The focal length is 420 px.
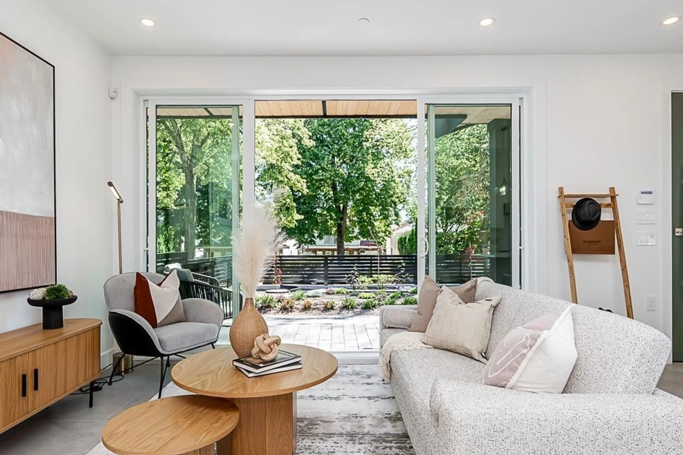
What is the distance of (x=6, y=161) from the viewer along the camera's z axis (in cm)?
238

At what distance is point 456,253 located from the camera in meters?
3.86

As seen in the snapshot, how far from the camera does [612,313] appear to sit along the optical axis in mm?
1590

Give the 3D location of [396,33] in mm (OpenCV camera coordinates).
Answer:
(423, -1510, 3328)

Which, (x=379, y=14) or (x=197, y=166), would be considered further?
(x=197, y=166)

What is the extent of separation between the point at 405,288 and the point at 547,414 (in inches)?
240

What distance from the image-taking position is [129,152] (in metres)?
3.69

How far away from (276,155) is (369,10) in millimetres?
4706

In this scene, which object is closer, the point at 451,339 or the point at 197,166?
the point at 451,339

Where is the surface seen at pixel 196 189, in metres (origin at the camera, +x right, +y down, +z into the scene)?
(-1.33, -0.34, 3.81)

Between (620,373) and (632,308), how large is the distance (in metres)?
2.67

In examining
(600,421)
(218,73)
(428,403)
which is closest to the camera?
(600,421)

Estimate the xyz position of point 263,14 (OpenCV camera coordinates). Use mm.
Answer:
(-561, -1516, 3025)

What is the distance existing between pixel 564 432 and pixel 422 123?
3.08 meters

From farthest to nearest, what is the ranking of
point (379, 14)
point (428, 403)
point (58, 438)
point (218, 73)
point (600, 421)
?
point (218, 73)
point (379, 14)
point (58, 438)
point (428, 403)
point (600, 421)

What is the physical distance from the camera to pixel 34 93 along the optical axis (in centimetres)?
264

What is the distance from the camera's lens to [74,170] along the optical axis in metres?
3.09

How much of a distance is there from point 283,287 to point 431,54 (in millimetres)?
4780

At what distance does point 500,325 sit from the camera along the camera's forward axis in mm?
2286

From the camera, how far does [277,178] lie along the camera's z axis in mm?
7495

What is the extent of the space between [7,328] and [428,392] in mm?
2411

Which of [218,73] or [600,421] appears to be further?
[218,73]

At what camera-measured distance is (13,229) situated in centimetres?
241
